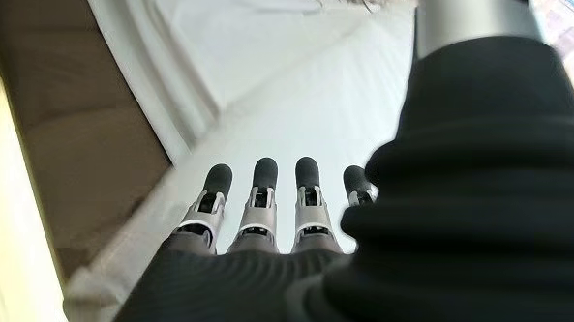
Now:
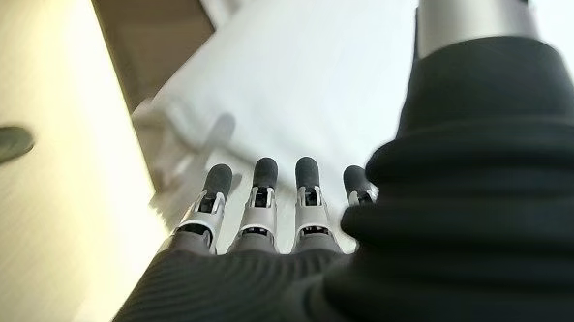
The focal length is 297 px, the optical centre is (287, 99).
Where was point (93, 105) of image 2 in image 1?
[12, 251]
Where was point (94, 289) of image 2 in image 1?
out of view
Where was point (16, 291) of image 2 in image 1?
out of view
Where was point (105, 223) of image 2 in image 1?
out of view
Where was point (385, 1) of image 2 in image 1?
[333, 135]
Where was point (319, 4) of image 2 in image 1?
[273, 148]
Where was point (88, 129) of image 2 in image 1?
[6, 282]
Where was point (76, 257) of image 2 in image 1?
out of view
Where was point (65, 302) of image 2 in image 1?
out of view
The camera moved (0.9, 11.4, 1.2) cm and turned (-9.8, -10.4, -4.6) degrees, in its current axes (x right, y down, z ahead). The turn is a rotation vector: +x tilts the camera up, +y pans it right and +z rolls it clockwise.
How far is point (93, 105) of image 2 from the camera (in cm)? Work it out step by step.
Match in image 1: (12, 251)
Lens distortion: small
Corrected for the turn = (12, 251) rotated by (9.8, 10.4, 4.6) degrees = (103, 161)
Disparity in y = 161 − 105 = 56 px
Pixels from centre = 161 − 99 = 62 px
Depth = (focal length × move down − pixels from centre × move ahead) ÷ disparity = (297 × 11.4 − 62 × 1.2) ÷ 56 = (3385.8 − 74.4) ÷ 56 = 3311.4 ÷ 56 = 59.1 cm
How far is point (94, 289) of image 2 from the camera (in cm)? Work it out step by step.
Match in image 1: out of view, so can't triangulate
Estimated depth ≈ 48.5 cm
